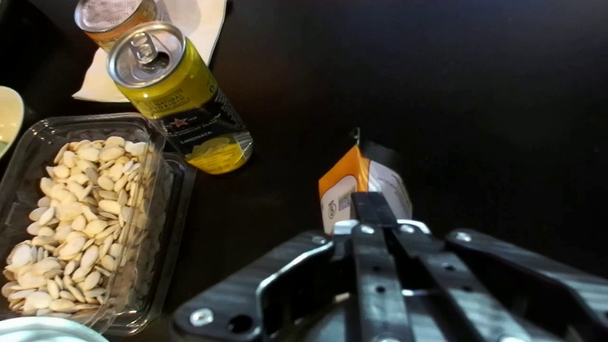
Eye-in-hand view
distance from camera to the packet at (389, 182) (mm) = 183
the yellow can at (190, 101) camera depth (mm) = 249
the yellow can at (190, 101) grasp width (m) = 0.05
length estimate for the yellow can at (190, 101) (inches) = 6
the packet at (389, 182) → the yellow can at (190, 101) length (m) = 0.15
